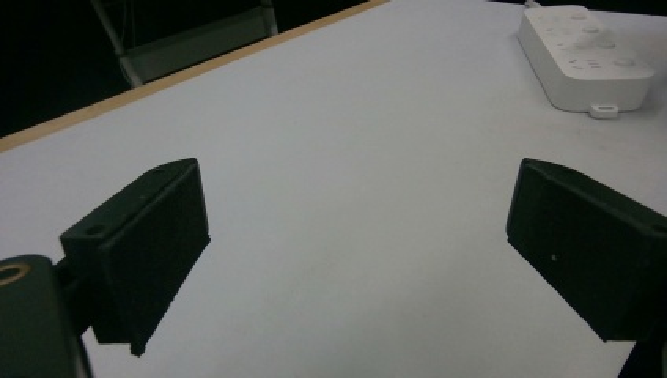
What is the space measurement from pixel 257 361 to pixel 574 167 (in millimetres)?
253

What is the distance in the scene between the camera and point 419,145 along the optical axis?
296 millimetres

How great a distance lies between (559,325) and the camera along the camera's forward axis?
169 millimetres

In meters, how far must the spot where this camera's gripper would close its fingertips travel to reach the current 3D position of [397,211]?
0.135

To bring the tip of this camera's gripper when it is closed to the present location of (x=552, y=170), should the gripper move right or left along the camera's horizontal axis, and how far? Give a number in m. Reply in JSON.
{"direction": "right", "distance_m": 0.046}

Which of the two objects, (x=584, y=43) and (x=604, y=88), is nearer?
(x=604, y=88)

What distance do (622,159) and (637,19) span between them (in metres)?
0.328

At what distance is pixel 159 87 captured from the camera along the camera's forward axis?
47.9 cm

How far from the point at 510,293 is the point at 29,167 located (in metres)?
0.457

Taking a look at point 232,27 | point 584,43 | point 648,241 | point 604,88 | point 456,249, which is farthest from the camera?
point 232,27

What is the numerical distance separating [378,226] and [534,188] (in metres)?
0.149

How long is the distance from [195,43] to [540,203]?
1.593m

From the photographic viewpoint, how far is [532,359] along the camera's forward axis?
0.159m

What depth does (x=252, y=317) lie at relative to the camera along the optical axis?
0.194 m

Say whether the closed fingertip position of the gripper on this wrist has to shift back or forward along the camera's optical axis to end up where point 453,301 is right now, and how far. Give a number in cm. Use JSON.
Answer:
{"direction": "forward", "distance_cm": 7.4}

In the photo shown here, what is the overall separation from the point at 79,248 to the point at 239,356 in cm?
14.0

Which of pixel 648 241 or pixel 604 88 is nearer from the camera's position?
pixel 648 241

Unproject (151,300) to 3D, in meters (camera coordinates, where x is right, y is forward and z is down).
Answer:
(-0.039, 0.074, 0.024)

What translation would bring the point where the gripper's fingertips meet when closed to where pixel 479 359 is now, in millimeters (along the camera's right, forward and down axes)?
(60, 51, 80)

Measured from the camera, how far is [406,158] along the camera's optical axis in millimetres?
285

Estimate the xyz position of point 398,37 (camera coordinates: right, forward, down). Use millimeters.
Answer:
(97, 509, -228)

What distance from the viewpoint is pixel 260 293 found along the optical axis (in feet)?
0.673

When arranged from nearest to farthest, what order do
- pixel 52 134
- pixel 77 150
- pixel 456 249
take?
pixel 456 249, pixel 77 150, pixel 52 134

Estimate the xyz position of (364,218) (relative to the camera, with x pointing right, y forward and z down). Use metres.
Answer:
(0.021, 0.241, 0.020)

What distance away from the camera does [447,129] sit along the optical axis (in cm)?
30.8

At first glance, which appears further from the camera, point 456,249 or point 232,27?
point 232,27

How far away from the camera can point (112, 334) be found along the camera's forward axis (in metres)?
0.067
